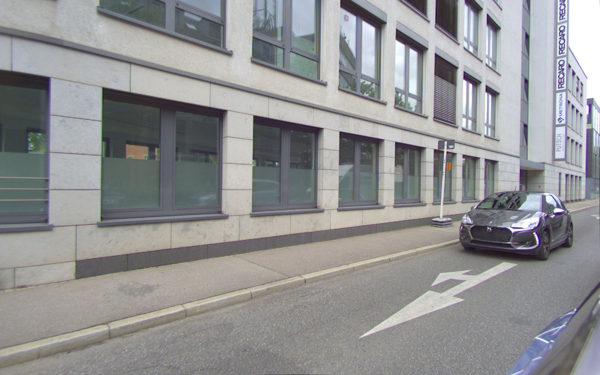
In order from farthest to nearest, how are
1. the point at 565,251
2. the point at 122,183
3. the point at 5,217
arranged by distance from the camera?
the point at 565,251
the point at 122,183
the point at 5,217

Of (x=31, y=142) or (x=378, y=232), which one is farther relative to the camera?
(x=378, y=232)

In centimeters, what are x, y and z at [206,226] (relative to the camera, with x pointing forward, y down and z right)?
(580, 76, -167)

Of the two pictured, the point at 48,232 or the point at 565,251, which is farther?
the point at 565,251

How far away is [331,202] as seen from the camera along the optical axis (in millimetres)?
8002

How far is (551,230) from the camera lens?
689 cm

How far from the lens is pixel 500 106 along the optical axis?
1664cm

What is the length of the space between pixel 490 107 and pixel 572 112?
857 inches

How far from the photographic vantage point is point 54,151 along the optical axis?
4.41m

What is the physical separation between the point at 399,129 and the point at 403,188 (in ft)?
6.49

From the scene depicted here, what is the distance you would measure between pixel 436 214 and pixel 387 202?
332cm

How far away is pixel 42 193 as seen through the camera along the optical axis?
4439mm

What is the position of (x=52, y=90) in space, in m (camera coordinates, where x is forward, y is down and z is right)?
(4.32, -1.25, -3.39)

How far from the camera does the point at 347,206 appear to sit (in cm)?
855

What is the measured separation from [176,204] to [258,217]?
5.50 ft

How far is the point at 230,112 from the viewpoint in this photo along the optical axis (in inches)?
240

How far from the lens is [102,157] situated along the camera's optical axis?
4.91 m

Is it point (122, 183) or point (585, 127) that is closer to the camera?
point (122, 183)

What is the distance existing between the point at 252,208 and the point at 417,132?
7.16 metres

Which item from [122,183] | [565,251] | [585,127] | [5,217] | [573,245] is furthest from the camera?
[585,127]

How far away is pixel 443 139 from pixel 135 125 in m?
10.3

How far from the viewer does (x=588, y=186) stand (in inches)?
1469

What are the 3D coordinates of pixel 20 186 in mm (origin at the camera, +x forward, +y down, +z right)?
(4360, 28, -3873)
